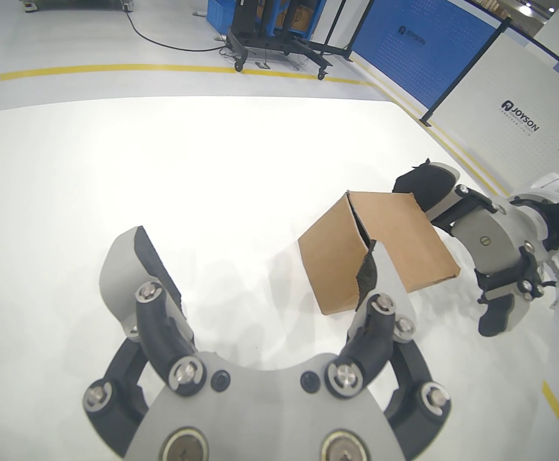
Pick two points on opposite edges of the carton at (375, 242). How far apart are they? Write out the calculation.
Real size ≈ 11.3 cm
Edges: (303, 266), (431, 225)
Size in the image = √((431 − 303)² + (266 − 225)²) = 134 px
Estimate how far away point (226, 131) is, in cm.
27.5
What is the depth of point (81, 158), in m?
0.189
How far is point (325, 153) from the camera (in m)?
0.322
